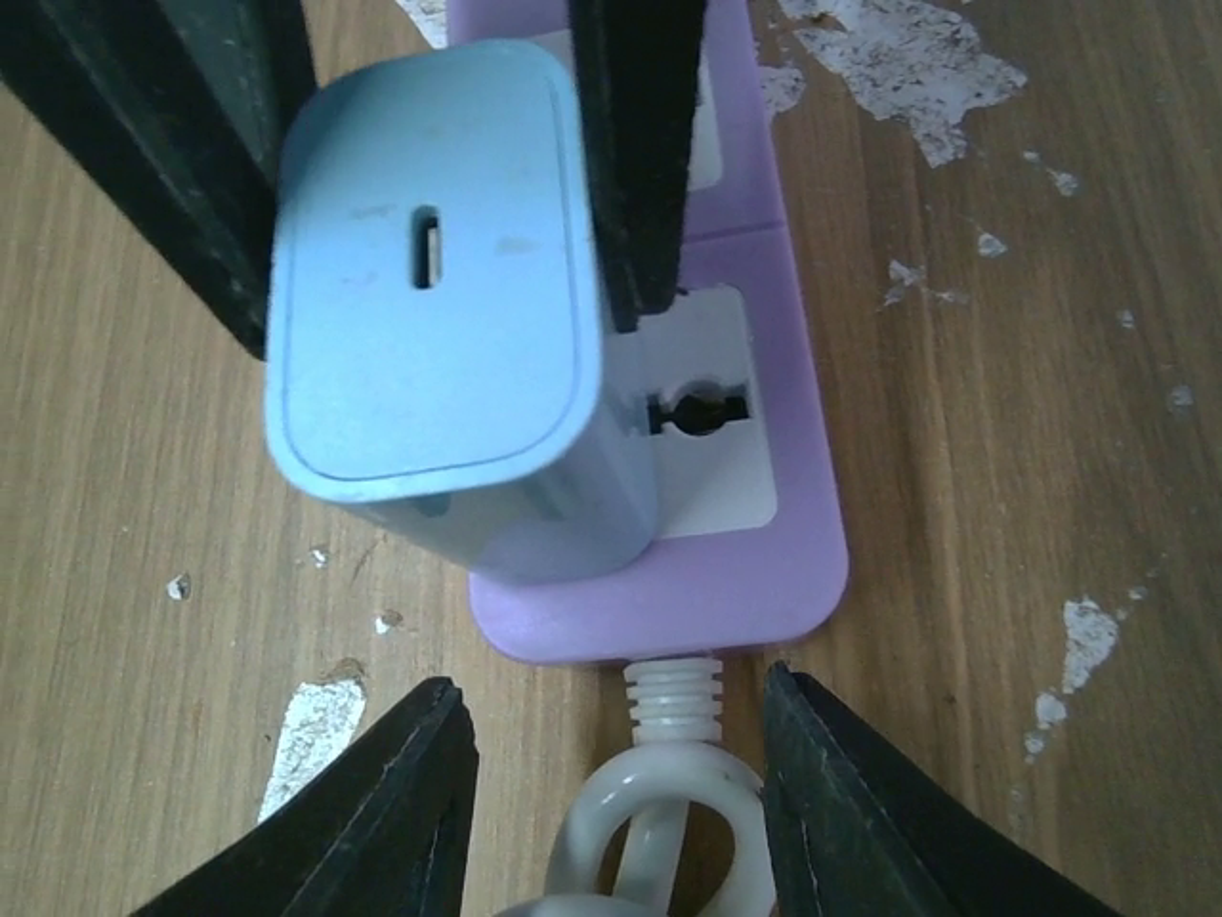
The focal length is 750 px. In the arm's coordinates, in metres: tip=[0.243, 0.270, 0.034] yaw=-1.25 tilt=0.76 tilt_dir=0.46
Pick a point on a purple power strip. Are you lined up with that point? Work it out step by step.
Purple power strip: pixel (749, 587)
Where the gripper would land, going straight down: (623, 716)
Gap right in the picture ≈ 0.017 m
Gap up in the picture ≈ 0.016 m
Picture right, in the arm's axes = (cos(yaw), sin(yaw)) = (cos(-1.25), sin(-1.25)) = (0.315, -0.949)
Picture up, in the arm's axes = (-sin(yaw), cos(yaw)) = (0.949, 0.315)
Move = gap right * picture right + gap up * picture up = 0.017 * (0.315, -0.949) + 0.016 * (0.949, 0.315) = (0.021, -0.011) m
Target = tip + move = (0.243, 0.270) + (0.021, -0.011) = (0.264, 0.259) m
Length of the move = sqrt(0.021^2 + (-0.011)^2) = 0.024 m
Lined up (within 0.02 m)? 0.024 >= 0.02, so no
